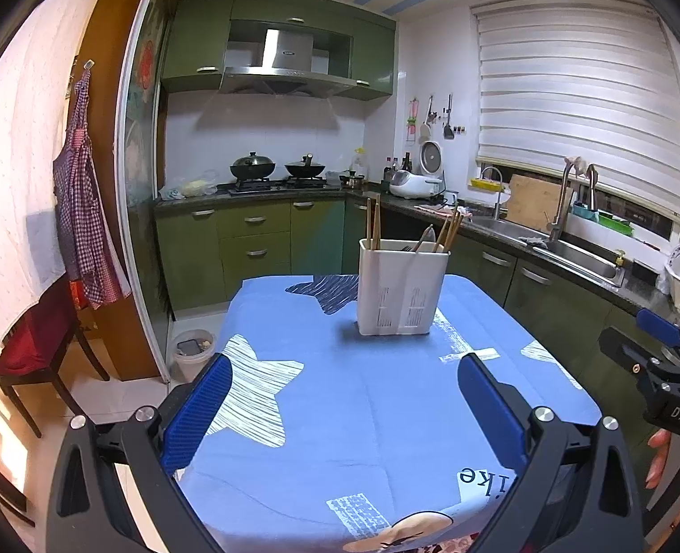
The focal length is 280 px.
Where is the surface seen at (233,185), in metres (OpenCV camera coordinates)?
(-0.805, -0.688, 1.897)

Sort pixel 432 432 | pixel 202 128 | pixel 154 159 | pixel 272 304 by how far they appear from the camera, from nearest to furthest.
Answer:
1. pixel 432 432
2. pixel 272 304
3. pixel 154 159
4. pixel 202 128

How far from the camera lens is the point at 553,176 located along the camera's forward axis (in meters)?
1.090

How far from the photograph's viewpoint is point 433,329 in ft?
1.640

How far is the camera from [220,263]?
1.656 meters

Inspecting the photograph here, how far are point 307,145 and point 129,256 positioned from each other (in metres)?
1.726

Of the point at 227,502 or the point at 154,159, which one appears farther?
the point at 154,159

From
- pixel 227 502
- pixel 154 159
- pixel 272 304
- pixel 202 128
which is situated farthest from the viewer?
pixel 202 128

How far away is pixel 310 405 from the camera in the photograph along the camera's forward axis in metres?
0.325

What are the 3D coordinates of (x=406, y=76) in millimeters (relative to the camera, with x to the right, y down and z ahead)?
(544, -1660, 1785)

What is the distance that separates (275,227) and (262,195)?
22.9 cm

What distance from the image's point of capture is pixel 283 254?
6.052 ft

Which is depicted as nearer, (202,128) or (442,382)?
(442,382)

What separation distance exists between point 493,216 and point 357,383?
1.383 m

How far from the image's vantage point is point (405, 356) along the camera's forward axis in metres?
0.426

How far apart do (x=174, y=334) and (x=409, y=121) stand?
91.13 inches

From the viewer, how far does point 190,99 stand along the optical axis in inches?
60.80

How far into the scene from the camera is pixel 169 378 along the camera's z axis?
114.6cm

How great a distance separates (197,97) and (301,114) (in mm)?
886

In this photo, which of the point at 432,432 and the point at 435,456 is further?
the point at 432,432

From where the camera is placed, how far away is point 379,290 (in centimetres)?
43.6

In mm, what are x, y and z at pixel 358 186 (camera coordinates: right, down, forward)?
(148, -709, 2089)

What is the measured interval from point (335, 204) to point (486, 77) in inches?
56.10
